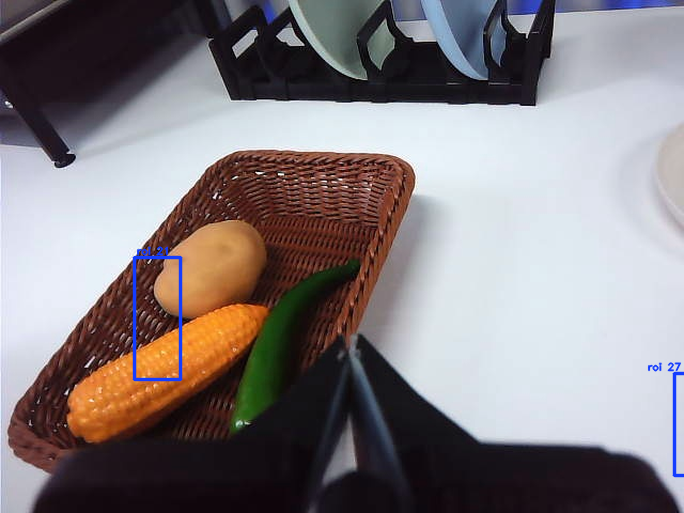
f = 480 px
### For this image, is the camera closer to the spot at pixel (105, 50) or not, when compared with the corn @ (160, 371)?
nope

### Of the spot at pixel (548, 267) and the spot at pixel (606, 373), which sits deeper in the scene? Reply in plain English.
Of the spot at pixel (548, 267) and the spot at pixel (606, 373), the one with the larger depth is the spot at pixel (548, 267).

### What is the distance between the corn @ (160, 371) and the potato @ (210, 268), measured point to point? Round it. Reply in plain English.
distance from the corn @ (160, 371) to the potato @ (210, 268) is roughly 3 inches

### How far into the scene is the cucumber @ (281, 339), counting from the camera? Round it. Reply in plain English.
From where the picture was taken, the cucumber @ (281, 339) is about 12 inches away.

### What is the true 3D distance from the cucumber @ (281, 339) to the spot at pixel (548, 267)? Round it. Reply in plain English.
The spot at pixel (548, 267) lies at a distance from the cucumber @ (281, 339) of about 8 inches.

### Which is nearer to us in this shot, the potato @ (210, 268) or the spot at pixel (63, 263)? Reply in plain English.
The nearer to the camera, of the potato @ (210, 268) and the spot at pixel (63, 263), is the potato @ (210, 268).

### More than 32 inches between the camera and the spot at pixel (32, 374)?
nope

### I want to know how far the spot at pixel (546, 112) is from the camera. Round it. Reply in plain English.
From the viewpoint of this photo, the spot at pixel (546, 112) is 20 inches away.

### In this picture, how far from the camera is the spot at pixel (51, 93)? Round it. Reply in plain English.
The spot at pixel (51, 93) has a depth from the camera of 25 inches.

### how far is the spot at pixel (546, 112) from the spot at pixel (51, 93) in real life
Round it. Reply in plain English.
The distance from the spot at pixel (51, 93) to the spot at pixel (546, 112) is 24 inches.

